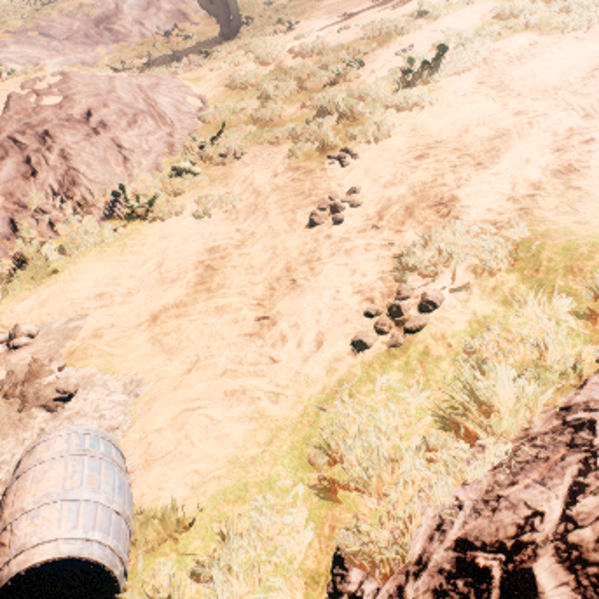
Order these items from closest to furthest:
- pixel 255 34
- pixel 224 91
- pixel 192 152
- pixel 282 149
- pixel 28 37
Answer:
pixel 282 149, pixel 192 152, pixel 224 91, pixel 255 34, pixel 28 37

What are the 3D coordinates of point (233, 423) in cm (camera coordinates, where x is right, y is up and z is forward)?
(-45, -84, 412)

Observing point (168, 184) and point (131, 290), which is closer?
point (131, 290)

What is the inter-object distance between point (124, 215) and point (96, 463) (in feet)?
19.5

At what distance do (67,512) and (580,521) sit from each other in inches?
100

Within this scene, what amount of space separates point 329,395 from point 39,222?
6.18 metres

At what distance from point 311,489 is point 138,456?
141 centimetres

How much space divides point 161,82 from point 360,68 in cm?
493

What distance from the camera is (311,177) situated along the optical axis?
7.47 m

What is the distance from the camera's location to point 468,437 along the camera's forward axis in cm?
303

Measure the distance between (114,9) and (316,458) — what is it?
26.7 meters

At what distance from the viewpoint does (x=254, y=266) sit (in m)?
6.09

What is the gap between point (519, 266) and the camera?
443 centimetres

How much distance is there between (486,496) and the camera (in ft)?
7.24

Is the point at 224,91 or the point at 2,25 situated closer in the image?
the point at 224,91

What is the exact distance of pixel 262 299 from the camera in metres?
5.48

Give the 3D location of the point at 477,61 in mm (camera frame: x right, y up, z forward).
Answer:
(2975, 3971, 8695)

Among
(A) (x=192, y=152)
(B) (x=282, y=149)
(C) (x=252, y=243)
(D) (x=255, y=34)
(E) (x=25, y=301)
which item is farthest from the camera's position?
(D) (x=255, y=34)

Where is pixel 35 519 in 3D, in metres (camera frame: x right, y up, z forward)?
(-1.32, -1.08, 3.09)

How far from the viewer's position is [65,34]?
2255cm

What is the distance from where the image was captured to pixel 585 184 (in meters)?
4.94

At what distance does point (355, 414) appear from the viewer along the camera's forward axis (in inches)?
143

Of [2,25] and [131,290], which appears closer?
[131,290]
